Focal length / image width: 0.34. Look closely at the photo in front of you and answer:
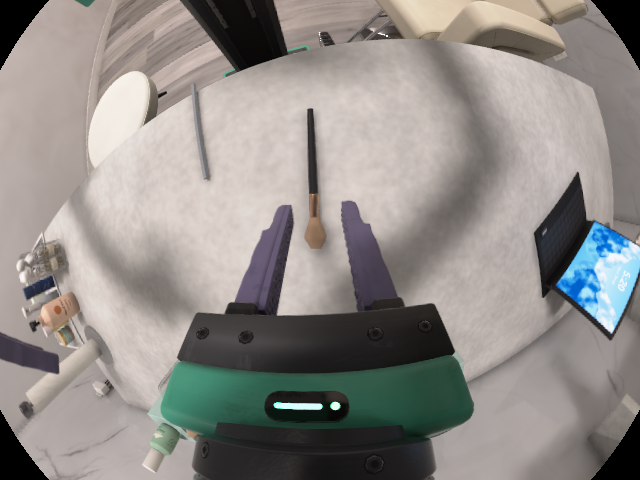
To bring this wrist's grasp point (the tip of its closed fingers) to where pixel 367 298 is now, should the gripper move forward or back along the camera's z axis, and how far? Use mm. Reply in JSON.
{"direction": "back", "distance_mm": 87}

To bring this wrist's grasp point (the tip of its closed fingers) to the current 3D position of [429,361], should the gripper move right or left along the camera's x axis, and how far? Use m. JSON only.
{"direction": "right", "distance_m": 0.030}

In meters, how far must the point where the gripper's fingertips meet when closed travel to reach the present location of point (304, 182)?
0.101

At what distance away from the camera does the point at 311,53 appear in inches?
8.53

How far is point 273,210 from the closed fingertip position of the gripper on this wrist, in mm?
111

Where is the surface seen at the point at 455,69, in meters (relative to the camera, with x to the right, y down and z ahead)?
(0.205, -0.257, 0.212)

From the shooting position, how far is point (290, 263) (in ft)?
0.903

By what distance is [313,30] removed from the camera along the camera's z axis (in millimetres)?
836

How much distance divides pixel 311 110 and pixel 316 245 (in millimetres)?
162

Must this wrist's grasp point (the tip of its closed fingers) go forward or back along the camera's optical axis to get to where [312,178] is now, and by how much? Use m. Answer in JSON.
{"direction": "forward", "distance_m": 0.074}

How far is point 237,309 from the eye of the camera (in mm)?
75

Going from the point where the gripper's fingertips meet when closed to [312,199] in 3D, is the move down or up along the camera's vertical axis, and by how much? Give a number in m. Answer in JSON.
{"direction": "up", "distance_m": 0.025}

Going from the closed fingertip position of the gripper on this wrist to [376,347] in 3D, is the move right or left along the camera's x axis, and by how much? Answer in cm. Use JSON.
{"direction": "right", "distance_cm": 1.7}

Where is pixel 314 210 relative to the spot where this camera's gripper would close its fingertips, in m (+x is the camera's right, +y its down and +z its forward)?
(-0.004, -0.012, 0.081)

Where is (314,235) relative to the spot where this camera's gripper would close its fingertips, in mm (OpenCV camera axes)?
(-4, 16, 84)

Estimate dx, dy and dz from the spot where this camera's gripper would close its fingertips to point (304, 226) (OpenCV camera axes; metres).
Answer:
(-0.017, 0.005, 0.098)

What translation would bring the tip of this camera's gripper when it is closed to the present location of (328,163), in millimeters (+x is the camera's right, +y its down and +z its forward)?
(12, -70, 82)

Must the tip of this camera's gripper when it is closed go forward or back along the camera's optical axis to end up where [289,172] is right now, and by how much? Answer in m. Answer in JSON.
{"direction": "forward", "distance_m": 0.085}
